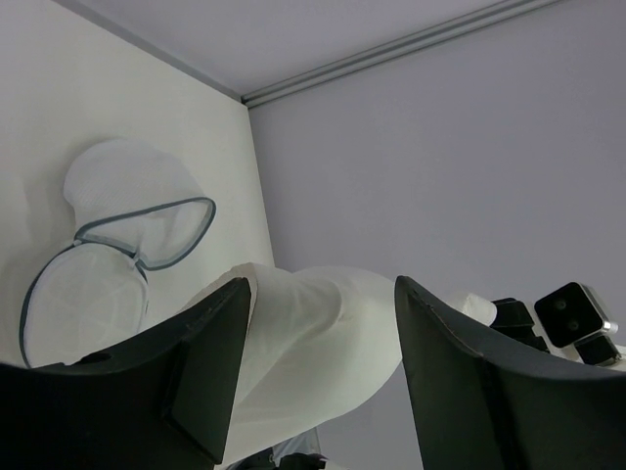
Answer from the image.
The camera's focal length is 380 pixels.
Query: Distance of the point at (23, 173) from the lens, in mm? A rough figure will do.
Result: 415 millimeters.
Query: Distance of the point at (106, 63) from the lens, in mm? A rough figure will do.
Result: 549 millimeters.
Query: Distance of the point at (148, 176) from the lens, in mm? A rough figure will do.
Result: 499 millimeters.
